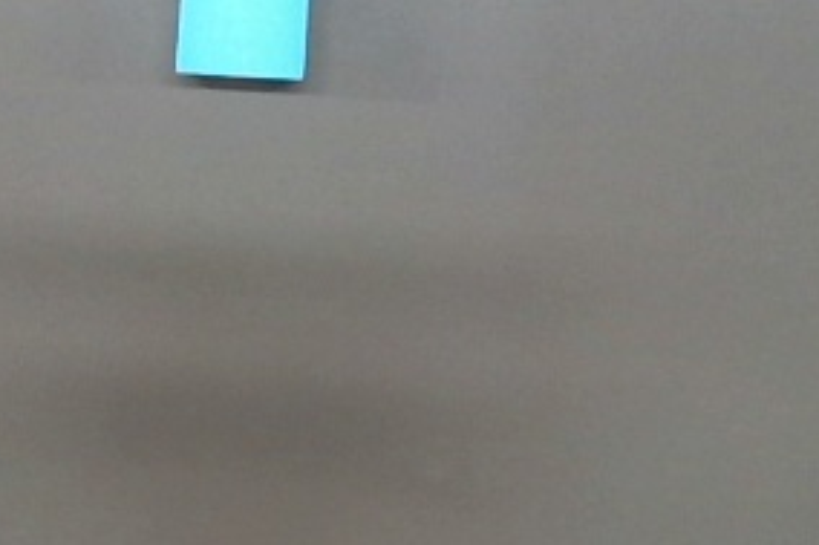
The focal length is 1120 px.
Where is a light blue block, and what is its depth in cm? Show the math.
Location: (249, 10)
Opposite edges: (177, 10), (309, 18)
Size in the image = sqrt((309 - 177)^2 + (18 - 10)^2) = 132 px
Actual size: about 6.3 cm
Depth = focal length * actual size / size in the image = 1120 * 6.3 / 132 = 53.5 cm
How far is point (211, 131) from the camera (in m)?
0.594
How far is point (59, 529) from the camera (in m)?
0.635
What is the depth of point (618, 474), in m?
0.617
